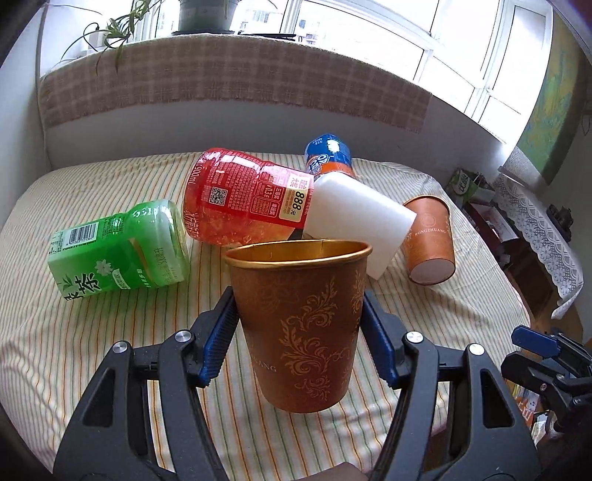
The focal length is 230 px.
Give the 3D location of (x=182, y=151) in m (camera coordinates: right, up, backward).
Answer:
(-0.228, 0.165, -0.392)

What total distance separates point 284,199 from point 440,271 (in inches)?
6.73

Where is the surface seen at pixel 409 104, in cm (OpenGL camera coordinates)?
(27.0, 31.3, -43.3)

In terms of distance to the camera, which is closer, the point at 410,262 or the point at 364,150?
the point at 410,262

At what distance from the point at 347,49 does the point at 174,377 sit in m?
1.38

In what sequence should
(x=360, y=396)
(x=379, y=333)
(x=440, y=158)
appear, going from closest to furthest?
(x=379, y=333), (x=360, y=396), (x=440, y=158)

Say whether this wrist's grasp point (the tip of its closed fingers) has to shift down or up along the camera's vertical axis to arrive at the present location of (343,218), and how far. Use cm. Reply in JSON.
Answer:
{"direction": "up", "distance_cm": 4.8}

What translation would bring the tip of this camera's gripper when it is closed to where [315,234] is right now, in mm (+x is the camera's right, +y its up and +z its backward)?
(17, 35, -78)

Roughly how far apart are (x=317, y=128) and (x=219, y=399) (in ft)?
1.55

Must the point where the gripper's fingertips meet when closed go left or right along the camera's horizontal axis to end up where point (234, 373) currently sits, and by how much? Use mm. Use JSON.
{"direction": "left", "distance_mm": 43}

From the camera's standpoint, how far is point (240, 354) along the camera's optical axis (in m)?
0.14

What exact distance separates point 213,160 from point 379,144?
468mm

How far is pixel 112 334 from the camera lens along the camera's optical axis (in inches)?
4.69

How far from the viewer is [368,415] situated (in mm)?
122

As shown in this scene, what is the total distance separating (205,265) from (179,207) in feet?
0.29

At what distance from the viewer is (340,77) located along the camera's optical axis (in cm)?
36.6

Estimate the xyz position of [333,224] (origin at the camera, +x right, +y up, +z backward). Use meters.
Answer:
(0.031, 0.009, -0.190)

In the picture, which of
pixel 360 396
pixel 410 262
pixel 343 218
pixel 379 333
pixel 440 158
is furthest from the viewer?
pixel 440 158

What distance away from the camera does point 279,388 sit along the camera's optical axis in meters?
0.09

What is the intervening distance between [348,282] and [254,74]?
1.326 ft

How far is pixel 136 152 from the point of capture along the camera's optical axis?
35.6 centimetres

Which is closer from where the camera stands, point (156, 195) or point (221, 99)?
point (156, 195)

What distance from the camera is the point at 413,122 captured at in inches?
18.50

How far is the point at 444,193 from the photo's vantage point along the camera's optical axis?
406mm

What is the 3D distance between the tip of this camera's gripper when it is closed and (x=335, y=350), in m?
0.05

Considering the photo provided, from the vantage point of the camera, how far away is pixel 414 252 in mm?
208

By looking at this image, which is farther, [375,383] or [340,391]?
[375,383]
